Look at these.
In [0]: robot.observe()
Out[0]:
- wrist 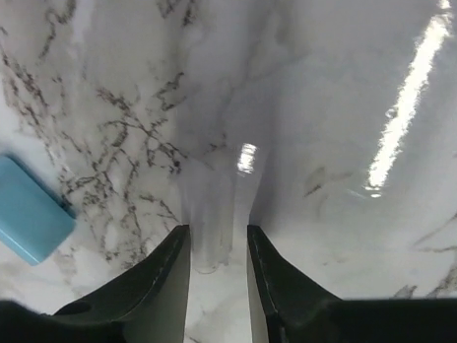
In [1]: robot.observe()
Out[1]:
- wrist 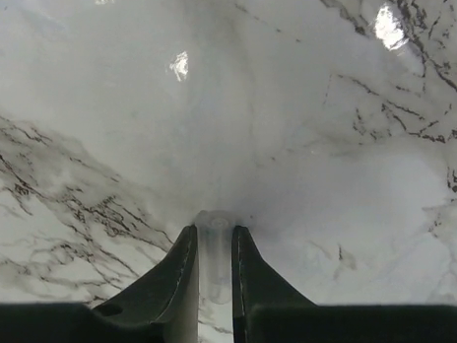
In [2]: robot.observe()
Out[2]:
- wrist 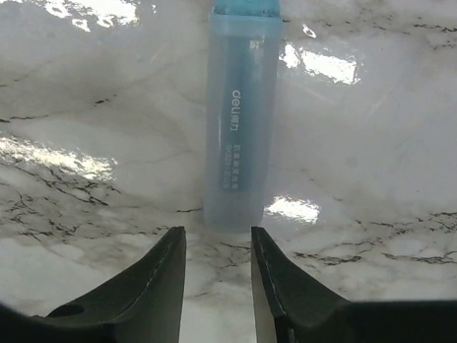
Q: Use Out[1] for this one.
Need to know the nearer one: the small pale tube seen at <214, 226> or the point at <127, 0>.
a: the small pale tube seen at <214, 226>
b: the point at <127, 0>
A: b: the point at <127, 0>
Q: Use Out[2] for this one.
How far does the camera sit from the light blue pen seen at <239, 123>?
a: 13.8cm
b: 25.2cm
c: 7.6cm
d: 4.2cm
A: a: 13.8cm
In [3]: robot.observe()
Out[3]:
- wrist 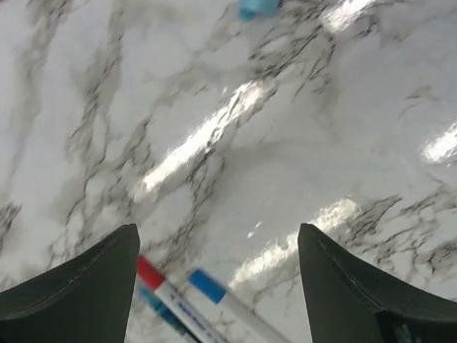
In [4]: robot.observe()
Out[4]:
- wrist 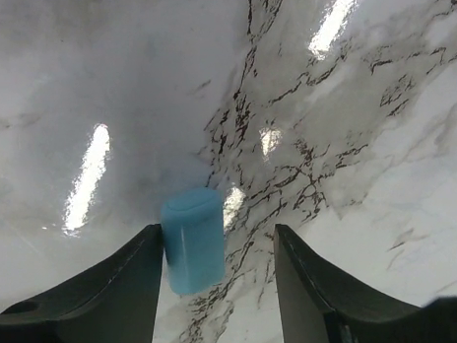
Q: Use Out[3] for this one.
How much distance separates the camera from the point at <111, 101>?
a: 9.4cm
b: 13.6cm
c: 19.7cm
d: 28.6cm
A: d: 28.6cm
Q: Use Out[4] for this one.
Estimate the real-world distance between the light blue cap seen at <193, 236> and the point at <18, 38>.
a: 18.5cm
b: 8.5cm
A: b: 8.5cm
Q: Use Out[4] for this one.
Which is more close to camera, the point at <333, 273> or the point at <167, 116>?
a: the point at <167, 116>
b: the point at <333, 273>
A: b: the point at <333, 273>
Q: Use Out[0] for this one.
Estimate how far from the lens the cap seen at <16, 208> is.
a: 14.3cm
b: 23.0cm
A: a: 14.3cm
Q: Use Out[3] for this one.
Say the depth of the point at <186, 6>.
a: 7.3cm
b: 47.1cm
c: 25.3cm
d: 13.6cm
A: c: 25.3cm
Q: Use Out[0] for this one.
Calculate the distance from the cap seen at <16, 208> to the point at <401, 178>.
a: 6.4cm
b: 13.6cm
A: b: 13.6cm
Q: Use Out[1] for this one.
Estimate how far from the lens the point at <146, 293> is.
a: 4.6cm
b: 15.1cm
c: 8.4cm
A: c: 8.4cm
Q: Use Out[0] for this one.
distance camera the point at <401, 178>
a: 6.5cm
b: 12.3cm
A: b: 12.3cm
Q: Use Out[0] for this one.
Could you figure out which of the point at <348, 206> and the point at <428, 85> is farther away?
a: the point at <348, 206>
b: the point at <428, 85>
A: a: the point at <348, 206>
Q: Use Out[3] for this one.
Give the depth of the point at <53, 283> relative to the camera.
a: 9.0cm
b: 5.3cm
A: a: 9.0cm
